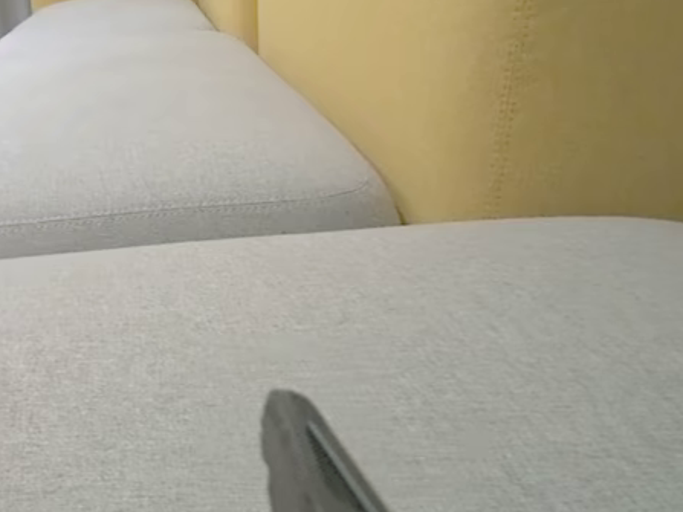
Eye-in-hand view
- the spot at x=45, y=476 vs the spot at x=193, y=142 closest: spot at x=45, y=476
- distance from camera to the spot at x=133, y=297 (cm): 39
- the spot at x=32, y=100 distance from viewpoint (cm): 96
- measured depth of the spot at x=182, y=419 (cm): 29
